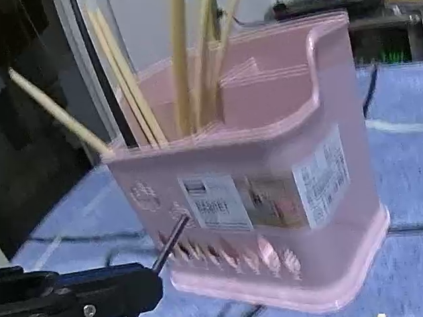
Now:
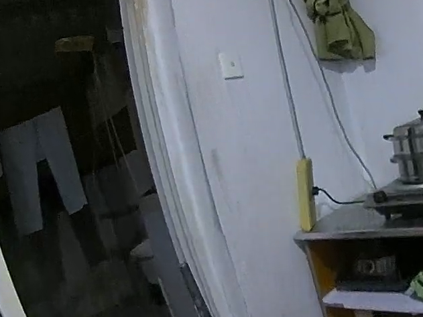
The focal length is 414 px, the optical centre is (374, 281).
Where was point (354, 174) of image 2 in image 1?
[261, 0]
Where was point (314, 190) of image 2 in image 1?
[218, 13]
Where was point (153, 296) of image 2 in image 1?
[77, 160]
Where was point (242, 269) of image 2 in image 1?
hidden
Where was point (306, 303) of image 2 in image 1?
hidden
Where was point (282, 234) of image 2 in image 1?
hidden
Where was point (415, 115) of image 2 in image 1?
out of view
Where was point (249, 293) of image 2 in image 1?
hidden
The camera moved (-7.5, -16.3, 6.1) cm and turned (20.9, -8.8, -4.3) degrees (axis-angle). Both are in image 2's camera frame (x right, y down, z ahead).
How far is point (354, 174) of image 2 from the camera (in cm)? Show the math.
Same point in image 1: (261, 0)
Lens distortion: too large to triangulate
Depth by eye ≈ 162.6 cm
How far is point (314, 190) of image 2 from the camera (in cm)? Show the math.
Same point in image 1: (218, 13)
Lens distortion: too large to triangulate
Depth by eye ≈ 134.7 cm
